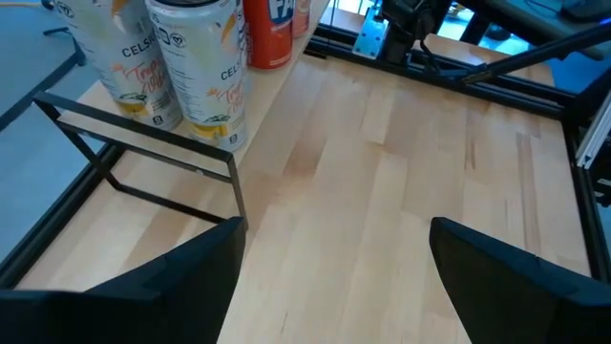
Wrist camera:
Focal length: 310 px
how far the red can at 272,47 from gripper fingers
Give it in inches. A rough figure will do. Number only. 12
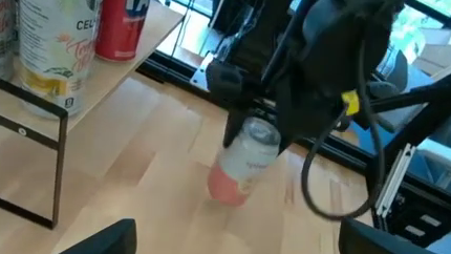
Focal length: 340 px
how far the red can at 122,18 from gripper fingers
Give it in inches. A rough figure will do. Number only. 13
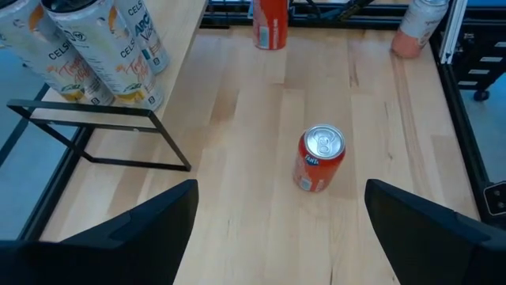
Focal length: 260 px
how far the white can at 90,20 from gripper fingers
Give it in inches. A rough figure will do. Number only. 9
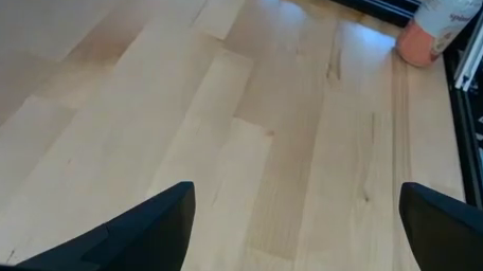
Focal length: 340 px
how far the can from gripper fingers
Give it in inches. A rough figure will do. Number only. 17
